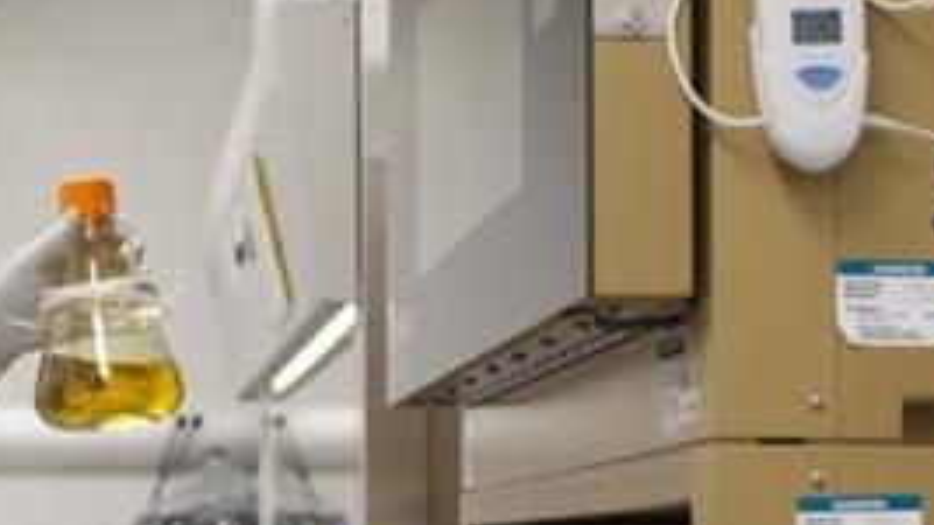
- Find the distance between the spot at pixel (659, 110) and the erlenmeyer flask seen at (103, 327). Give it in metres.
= 0.78
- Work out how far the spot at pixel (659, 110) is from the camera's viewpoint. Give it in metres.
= 1.70
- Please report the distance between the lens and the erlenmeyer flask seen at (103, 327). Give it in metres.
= 2.39
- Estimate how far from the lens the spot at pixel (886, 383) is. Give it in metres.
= 1.70
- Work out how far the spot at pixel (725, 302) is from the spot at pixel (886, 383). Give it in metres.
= 0.11
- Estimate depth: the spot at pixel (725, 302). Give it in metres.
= 1.70
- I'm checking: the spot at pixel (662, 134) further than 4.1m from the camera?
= Nope.
